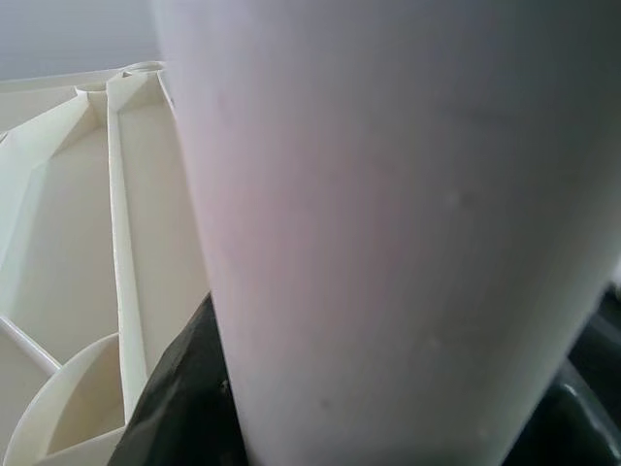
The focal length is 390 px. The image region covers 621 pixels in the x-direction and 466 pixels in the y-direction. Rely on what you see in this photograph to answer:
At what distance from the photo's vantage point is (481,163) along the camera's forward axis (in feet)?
0.14

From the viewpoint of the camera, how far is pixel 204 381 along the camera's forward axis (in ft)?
0.20

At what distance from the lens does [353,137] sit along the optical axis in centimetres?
4.4

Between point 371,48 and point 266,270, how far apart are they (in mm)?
31

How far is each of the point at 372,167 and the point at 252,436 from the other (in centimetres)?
4.7

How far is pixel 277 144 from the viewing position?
0.05 m

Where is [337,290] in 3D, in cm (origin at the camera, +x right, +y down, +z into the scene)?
(0.3, 0.8, 5.1)

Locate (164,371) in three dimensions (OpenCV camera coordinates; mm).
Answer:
(-24, 24, 63)

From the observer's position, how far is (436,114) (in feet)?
0.14

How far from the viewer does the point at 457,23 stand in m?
0.04

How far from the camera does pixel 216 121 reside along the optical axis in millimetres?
49

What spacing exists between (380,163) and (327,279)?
0.02 metres

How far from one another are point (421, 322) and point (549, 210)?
0.02 metres

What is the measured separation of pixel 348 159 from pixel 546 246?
0.03 m

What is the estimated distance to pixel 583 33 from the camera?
39 millimetres

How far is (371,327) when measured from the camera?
5.2cm

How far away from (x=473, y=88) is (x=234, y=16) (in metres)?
0.03

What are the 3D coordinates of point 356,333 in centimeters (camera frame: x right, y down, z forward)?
(0.6, 1.4, 5.3)
